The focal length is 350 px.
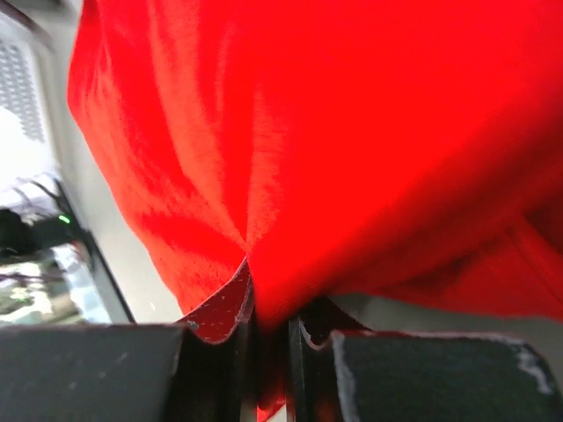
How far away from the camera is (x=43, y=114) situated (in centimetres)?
55.4

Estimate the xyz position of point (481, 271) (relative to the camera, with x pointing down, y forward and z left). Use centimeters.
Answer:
(1.6, 9.4, -5.5)

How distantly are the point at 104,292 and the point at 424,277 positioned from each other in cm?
60.8

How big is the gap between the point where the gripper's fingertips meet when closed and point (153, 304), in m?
0.277

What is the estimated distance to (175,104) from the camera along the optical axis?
0.160 m

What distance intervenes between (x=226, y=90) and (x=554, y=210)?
116 millimetres

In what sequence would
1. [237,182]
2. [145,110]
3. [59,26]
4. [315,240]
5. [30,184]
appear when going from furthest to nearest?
[30,184] → [59,26] → [145,110] → [237,182] → [315,240]

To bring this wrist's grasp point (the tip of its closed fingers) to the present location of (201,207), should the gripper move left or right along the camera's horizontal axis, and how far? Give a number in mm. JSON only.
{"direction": "left", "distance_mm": 36}

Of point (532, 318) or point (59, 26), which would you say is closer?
point (532, 318)

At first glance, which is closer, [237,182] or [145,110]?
[237,182]

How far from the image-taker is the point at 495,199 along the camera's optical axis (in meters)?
0.086

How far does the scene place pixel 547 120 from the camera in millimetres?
75

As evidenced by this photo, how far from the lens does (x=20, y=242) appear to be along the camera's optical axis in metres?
0.557

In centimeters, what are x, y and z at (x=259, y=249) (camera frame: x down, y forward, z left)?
(1.2, 11.7, 0.7)

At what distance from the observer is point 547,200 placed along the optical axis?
83 millimetres

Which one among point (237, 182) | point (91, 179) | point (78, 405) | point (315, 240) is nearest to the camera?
point (78, 405)

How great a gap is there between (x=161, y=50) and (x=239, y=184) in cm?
8.1

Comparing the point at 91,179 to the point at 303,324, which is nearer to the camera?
the point at 303,324

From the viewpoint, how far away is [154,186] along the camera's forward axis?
19.3 centimetres

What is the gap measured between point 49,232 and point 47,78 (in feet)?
0.870

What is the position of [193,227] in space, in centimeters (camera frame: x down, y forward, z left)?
(0.7, 17.8, 4.6)

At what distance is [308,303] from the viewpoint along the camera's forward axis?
9.2cm

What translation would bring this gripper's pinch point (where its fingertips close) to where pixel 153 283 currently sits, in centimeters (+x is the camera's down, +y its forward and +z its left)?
(5.1, 20.2, 12.7)

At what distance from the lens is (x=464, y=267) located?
0.097m

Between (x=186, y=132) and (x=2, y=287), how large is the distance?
3.404 metres

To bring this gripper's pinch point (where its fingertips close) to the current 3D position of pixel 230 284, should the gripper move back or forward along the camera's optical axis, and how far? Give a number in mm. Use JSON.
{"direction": "back", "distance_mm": 44}
